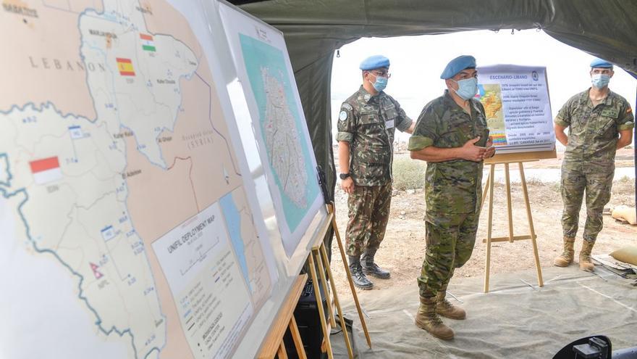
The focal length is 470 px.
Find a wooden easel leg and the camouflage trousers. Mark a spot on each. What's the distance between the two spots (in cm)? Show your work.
Wooden easel leg: pixel (349, 277), depth: about 252.0 cm
Camouflage trousers: pixel (446, 249), depth: about 278.5 cm
Offset in the image plane: about 60.0 cm
Depth offset = 278.5 - 252.0 = 26.5 cm
Total distance = sqrt(offset in the image plane^2 + depth offset^2) = sqrt(60.0^2 + 26.5^2) = 65.6 cm
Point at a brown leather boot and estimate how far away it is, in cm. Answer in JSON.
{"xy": [432, 320], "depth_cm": 296.7}
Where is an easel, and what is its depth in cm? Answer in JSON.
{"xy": [525, 191], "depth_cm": 343.8}
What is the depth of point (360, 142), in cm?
356.3
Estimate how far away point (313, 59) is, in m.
2.993
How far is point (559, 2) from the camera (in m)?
2.918
